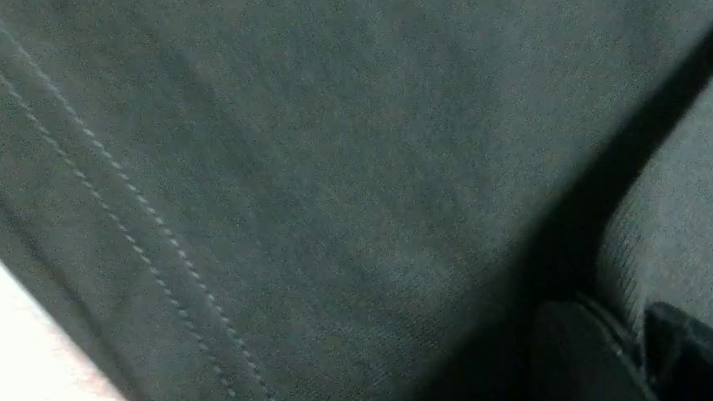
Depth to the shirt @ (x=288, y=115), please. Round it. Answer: 14 centimeters
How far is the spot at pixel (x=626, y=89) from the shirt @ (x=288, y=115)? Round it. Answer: 7 centimeters
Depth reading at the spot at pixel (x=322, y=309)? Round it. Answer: 15 centimeters
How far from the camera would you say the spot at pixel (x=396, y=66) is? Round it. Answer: 14 centimeters
